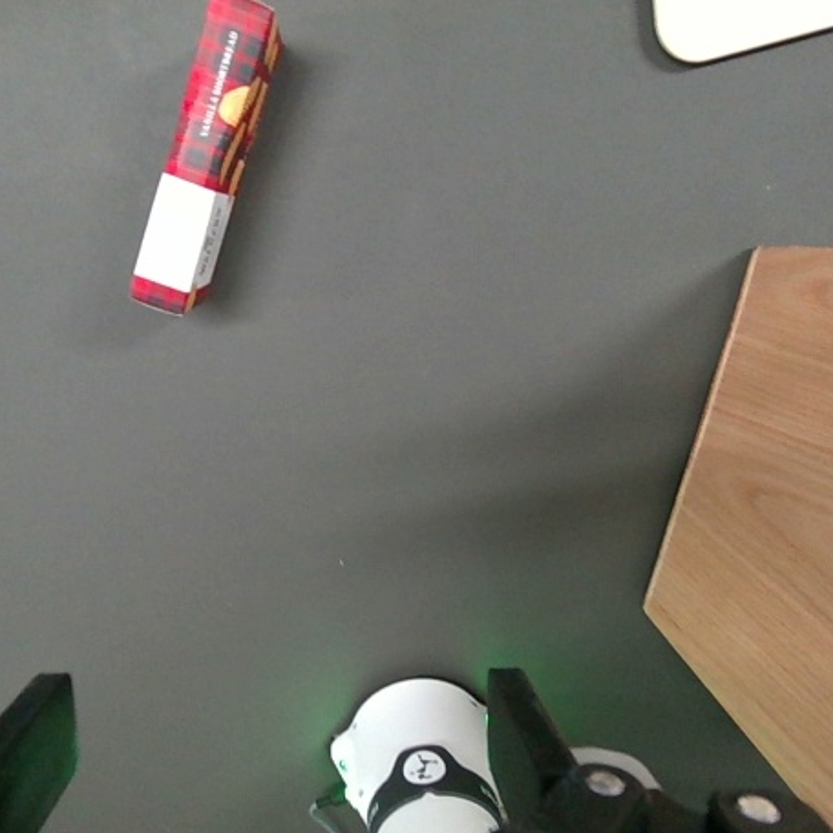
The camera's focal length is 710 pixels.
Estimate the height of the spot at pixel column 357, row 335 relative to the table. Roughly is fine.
0 centimeters.

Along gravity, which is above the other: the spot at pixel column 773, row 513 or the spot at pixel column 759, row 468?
The spot at pixel column 773, row 513.

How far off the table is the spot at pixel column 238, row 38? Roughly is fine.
10 centimeters.

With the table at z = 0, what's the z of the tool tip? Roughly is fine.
48 centimeters.

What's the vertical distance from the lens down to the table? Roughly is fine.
62 centimeters.

